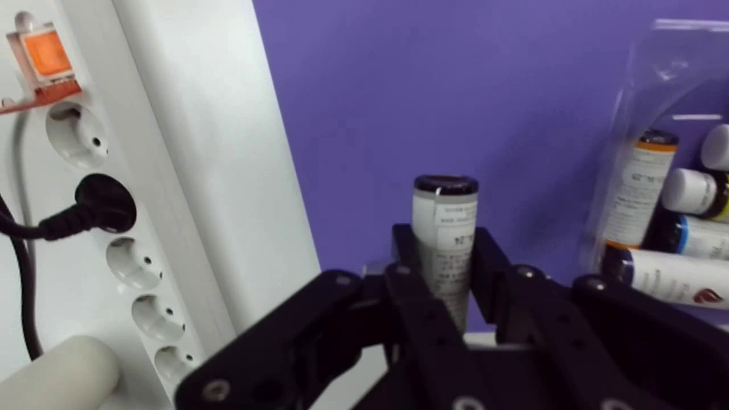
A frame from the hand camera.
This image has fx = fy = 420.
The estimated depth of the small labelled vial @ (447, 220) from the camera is 14.7 centimetres.
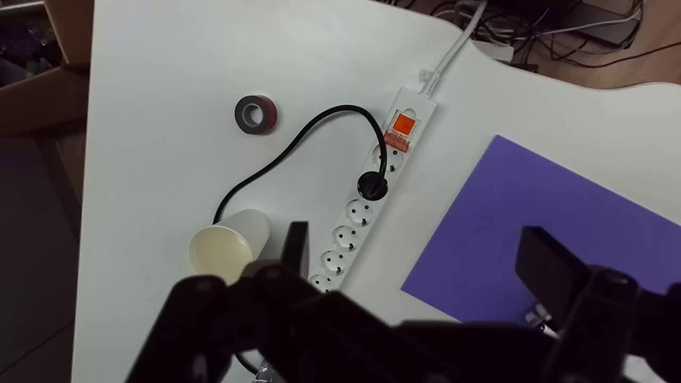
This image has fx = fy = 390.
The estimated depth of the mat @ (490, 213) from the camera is 52.7 centimetres.
